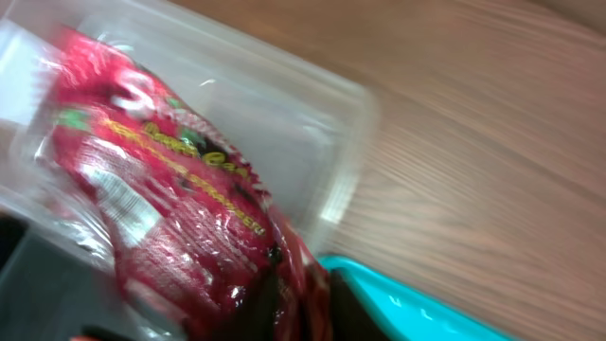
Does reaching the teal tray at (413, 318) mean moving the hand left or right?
Right
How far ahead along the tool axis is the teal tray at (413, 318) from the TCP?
0.136 metres
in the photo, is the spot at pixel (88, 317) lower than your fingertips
Yes
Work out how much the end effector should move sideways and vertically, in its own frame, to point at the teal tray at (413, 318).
Right 0.108 metres / down 0.190 metres
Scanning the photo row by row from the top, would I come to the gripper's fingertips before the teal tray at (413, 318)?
Yes
